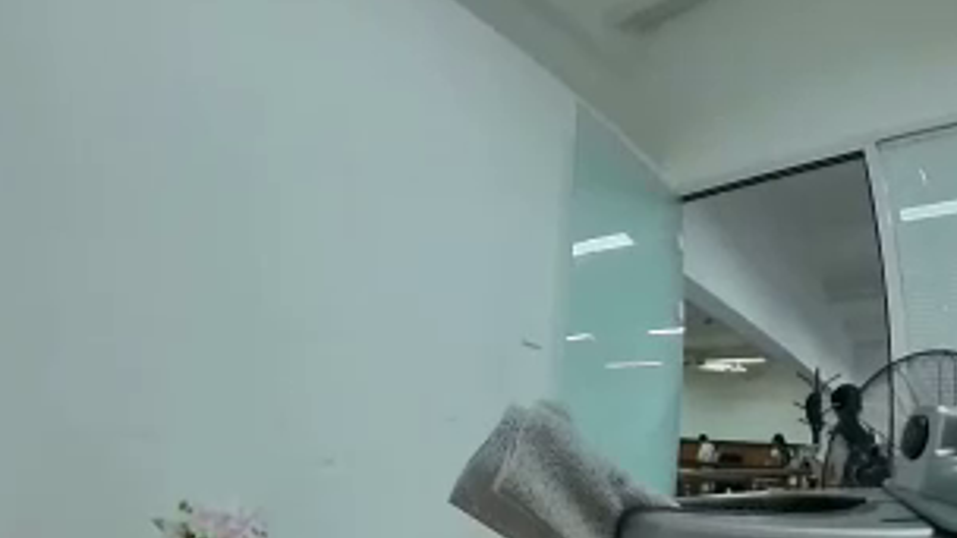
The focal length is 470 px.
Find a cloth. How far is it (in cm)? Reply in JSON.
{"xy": [549, 473], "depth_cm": 16.1}
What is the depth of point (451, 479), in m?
1.37
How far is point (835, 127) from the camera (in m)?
1.87
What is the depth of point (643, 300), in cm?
213.0
